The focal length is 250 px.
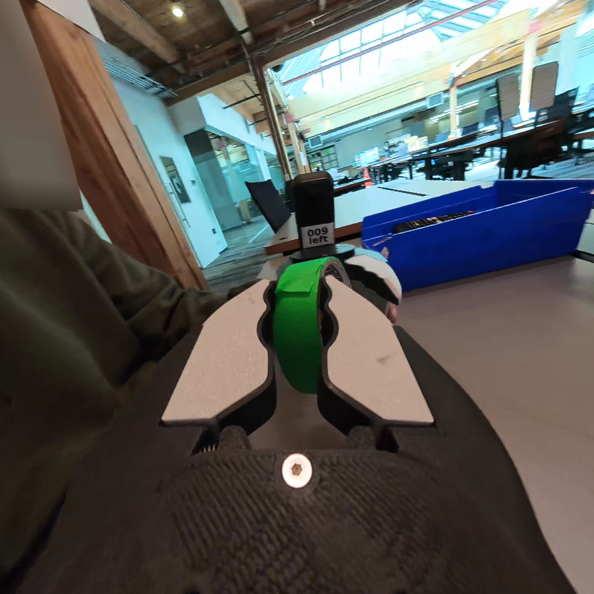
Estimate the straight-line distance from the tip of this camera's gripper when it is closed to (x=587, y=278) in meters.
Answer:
0.41

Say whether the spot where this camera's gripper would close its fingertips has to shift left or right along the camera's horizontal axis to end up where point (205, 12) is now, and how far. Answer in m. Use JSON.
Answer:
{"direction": "left", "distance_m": 1.303}

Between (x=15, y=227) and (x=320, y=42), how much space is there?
220.13 inches

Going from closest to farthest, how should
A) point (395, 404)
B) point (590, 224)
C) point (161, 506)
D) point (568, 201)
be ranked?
point (161, 506) < point (395, 404) < point (568, 201) < point (590, 224)

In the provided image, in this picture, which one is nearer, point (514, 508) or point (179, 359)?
point (514, 508)

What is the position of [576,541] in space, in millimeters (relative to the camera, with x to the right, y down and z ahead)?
(149, 130, 133)

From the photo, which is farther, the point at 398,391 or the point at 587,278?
the point at 587,278

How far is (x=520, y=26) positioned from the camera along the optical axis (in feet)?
14.68

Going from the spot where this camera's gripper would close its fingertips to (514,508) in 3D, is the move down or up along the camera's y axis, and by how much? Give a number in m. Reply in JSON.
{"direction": "down", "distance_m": 0.049}

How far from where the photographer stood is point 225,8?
3243 mm

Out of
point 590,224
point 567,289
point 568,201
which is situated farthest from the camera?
point 590,224

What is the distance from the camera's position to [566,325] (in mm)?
264

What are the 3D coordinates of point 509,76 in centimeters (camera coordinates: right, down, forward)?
(177.9, -184.4, 208.7)

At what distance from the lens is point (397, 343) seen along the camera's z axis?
8.6 centimetres

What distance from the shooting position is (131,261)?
41.1cm

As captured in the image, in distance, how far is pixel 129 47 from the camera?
365.2 centimetres

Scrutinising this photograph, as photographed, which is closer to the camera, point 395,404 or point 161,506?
point 161,506

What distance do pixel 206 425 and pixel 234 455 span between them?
0.046ft

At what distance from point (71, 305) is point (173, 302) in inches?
5.03

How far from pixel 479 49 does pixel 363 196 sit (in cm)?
619.6

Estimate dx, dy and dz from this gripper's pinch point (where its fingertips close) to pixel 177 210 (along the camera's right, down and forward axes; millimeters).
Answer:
(-2079, -1499, 4199)

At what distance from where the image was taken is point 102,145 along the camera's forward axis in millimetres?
725

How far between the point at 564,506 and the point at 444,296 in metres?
0.27

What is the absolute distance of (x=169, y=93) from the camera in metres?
4.33

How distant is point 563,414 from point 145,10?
537.8 cm

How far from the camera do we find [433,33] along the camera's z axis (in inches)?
187.52

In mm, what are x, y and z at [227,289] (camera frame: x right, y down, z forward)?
(-887, -92, 3168)
